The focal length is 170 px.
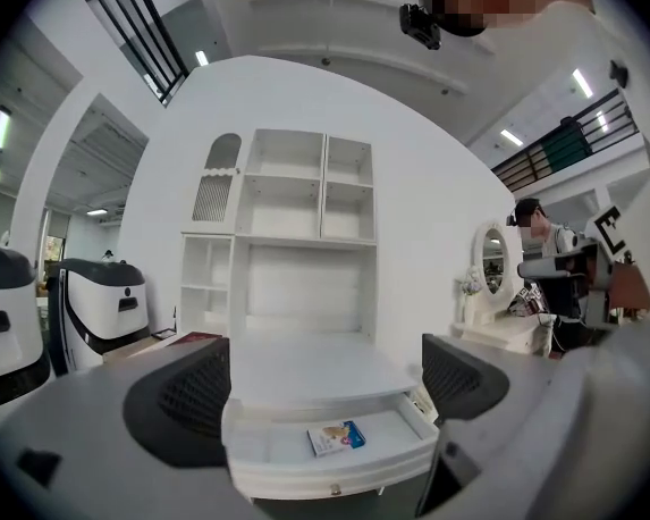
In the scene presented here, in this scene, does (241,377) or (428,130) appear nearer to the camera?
(241,377)

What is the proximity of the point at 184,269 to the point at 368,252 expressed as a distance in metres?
0.97

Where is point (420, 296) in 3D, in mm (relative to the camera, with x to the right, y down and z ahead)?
(657, 257, 1076)

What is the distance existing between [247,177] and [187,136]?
1077mm

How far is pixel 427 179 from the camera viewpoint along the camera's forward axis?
1163mm

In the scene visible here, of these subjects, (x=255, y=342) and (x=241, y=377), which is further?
(x=255, y=342)

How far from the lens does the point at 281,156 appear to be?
1.04 m

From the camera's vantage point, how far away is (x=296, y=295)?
1024mm

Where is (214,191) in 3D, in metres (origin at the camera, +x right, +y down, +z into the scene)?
(-0.548, -0.340, 0.736)

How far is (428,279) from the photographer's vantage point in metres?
1.09

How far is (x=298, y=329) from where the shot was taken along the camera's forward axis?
0.98 m

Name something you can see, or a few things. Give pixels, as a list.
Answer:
- packet (337, 437)
- drawer (385, 458)

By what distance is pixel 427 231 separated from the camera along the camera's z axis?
1.12m

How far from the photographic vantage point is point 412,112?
1.23m

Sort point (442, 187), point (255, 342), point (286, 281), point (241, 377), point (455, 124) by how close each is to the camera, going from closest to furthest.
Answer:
point (241, 377), point (255, 342), point (286, 281), point (442, 187), point (455, 124)

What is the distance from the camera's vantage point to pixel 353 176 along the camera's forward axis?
1105 mm

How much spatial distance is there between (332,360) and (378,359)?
18.9 centimetres

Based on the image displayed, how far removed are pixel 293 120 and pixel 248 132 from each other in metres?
0.55
